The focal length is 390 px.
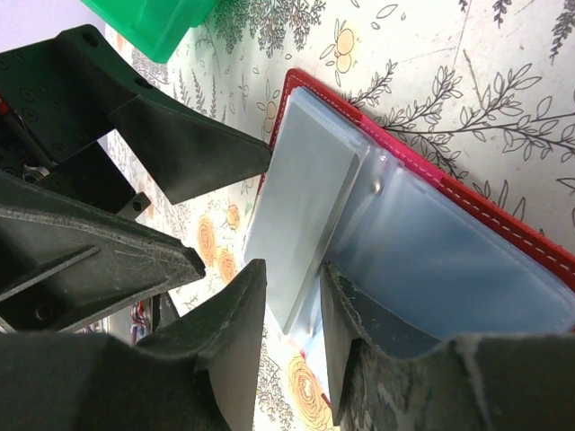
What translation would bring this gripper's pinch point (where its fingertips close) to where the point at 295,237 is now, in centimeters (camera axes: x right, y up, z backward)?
(0.1, 1.1, -1.4)

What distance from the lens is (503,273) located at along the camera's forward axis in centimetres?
9.4

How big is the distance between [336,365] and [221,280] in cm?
19.9

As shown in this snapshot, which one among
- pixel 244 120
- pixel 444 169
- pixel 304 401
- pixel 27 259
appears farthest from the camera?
pixel 244 120

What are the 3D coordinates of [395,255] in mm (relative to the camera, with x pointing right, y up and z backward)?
(34, -13, -122)

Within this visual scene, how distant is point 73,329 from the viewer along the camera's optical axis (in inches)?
5.75

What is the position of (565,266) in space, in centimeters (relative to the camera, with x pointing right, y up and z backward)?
(6.6, -1.2, -9.0)

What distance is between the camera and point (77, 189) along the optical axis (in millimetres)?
198

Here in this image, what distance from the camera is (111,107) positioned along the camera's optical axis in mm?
201

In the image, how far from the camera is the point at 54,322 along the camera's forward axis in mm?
152

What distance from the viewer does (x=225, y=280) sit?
27.8 centimetres

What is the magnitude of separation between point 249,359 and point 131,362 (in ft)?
0.218

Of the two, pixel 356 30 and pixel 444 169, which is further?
pixel 356 30

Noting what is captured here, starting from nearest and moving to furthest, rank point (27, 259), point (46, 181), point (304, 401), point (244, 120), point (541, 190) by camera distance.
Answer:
point (541, 190)
point (27, 259)
point (46, 181)
point (304, 401)
point (244, 120)

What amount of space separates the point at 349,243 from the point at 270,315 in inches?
4.01

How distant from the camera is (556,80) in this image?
9.1 cm

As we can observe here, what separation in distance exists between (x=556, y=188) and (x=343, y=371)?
0.068 meters

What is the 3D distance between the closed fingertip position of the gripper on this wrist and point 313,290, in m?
0.015

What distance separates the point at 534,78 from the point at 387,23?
56 mm

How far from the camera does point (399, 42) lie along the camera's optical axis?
0.129m

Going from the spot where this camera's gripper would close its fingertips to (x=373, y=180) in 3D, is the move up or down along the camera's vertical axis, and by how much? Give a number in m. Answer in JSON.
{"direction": "up", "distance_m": 0.031}

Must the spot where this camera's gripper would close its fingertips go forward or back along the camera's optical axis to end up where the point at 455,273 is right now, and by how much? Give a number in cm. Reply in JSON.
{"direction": "back", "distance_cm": 4.4}

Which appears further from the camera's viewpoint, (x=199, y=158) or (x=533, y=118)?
(x=199, y=158)

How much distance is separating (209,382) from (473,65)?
10.5 cm

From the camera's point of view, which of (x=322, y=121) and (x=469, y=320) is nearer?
(x=469, y=320)

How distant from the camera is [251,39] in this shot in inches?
8.40

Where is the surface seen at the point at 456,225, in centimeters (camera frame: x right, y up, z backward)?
(4.6, -0.3, -10.5)
